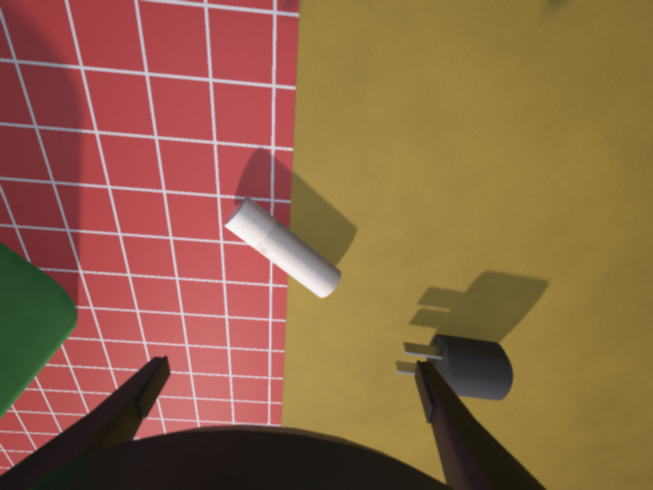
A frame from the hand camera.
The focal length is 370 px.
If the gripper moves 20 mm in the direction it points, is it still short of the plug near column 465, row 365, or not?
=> Yes
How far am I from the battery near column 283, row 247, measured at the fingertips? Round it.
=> About 2 in
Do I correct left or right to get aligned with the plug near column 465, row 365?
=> Right
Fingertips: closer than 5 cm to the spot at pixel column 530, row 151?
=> No
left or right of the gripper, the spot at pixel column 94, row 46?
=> Left
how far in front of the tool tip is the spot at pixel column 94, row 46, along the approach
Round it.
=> About 2 in
